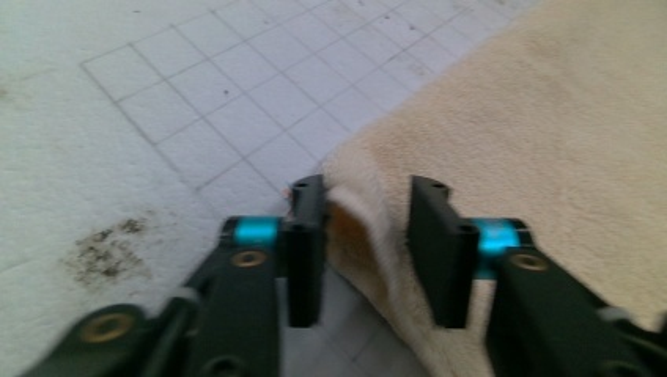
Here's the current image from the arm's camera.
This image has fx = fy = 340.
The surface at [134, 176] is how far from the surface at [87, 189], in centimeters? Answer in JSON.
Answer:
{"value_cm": 1.4}
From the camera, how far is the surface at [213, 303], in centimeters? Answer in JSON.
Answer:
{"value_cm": 5.5}
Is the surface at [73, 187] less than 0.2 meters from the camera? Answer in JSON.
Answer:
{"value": true}
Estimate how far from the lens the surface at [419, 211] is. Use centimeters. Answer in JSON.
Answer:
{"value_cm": 8.9}
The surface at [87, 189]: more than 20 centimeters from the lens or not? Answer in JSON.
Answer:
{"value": false}
